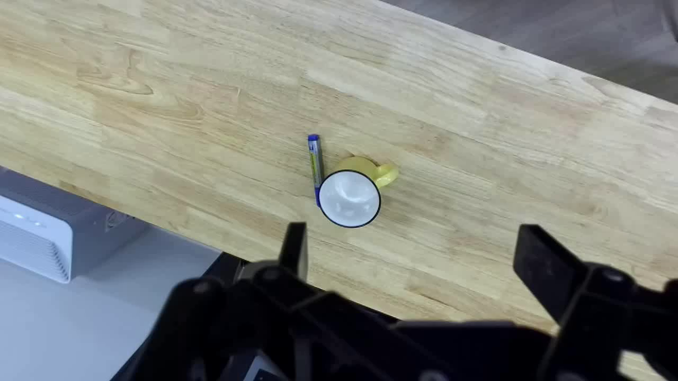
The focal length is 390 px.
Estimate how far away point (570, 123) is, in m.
0.565
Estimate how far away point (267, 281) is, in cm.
11.1
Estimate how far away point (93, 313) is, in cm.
116.7
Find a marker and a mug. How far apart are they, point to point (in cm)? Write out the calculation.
Marker: pixel (314, 139), depth ≈ 63.0 cm
Mug: pixel (349, 196), depth ≈ 59.0 cm
Offset in the image plane ≈ 10.8 cm
Depth offset = 63.0 - 59.0 = 4.0 cm
Total distance = √(offset in the image plane² + depth offset²) = √(10.8² + 4.0²) = 11.5 cm
